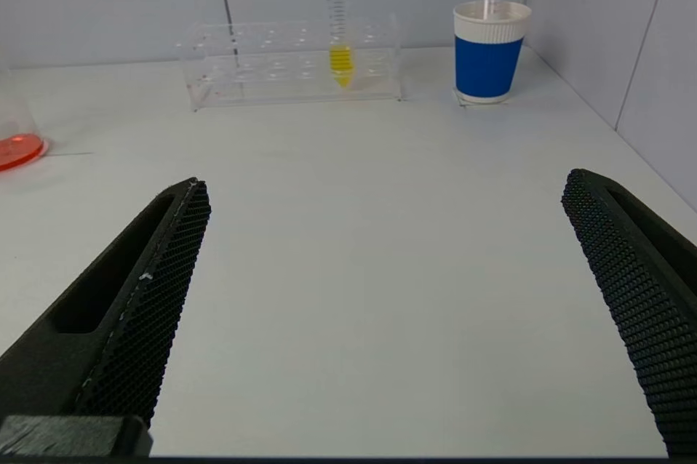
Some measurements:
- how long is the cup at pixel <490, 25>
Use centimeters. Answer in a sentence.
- Tip to tip, the cup at pixel <490, 25> measures about 10.6 cm.
